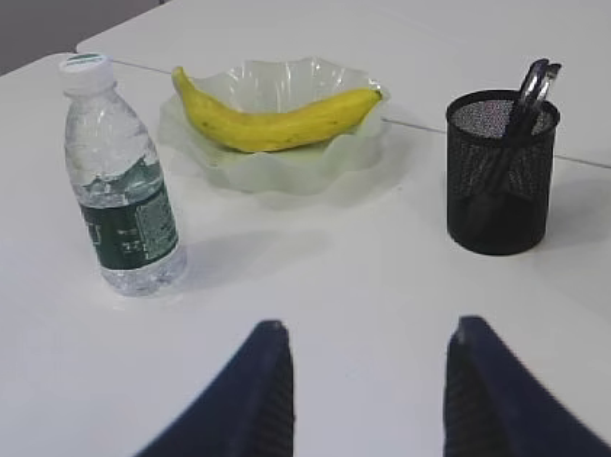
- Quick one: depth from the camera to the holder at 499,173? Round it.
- Approximately 51 cm
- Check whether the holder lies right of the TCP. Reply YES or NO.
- YES
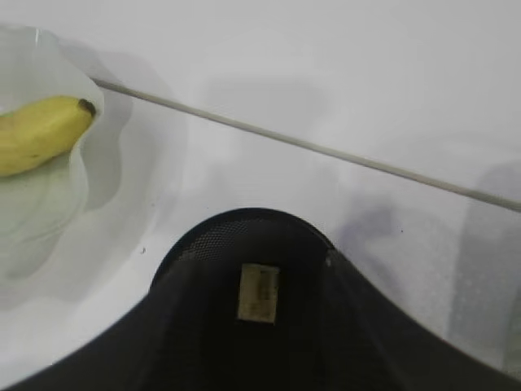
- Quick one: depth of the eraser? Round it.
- Approximately 24 cm
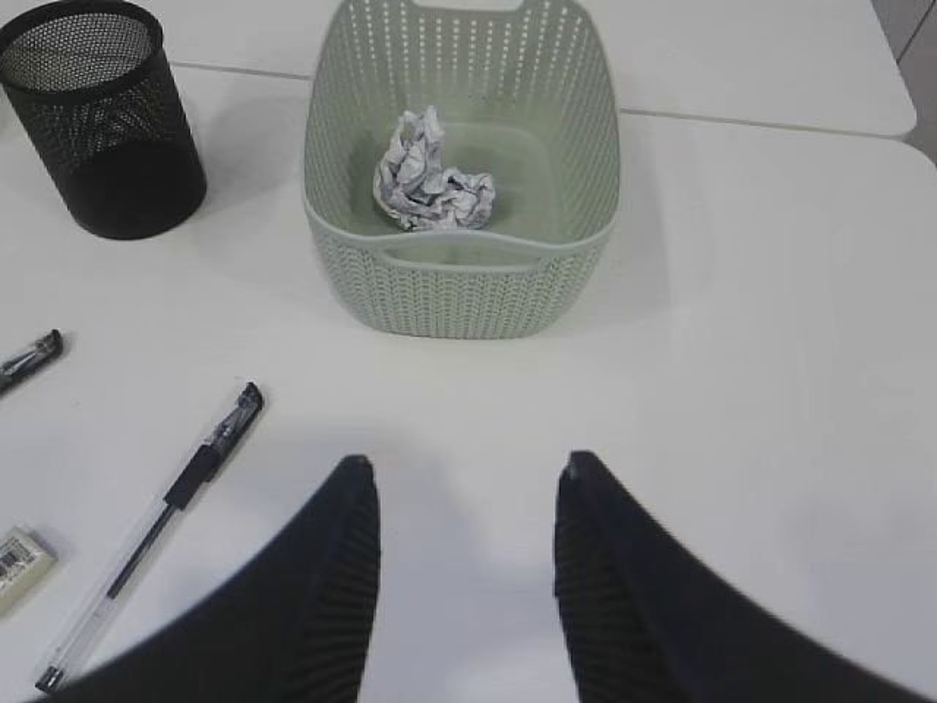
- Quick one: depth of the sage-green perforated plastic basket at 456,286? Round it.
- Approximately 33 cm
